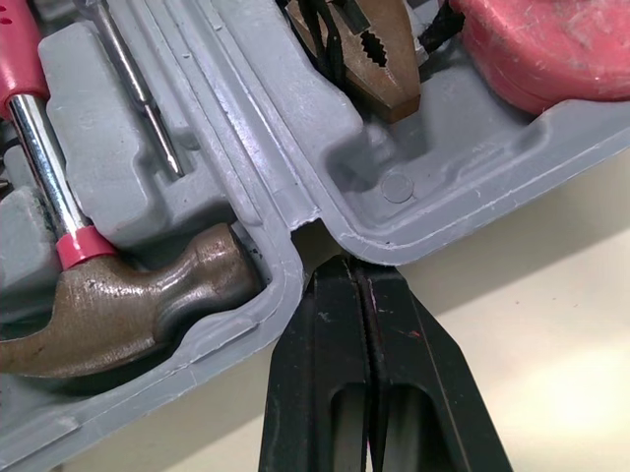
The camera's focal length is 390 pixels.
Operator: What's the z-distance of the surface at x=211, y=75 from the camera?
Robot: About 9.7 cm from the camera.
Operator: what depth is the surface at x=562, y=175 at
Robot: Around 7.7 cm.
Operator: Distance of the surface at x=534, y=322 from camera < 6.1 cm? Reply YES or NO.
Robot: NO.
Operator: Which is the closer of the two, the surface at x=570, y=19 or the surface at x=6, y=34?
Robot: I'd say the surface at x=570, y=19.
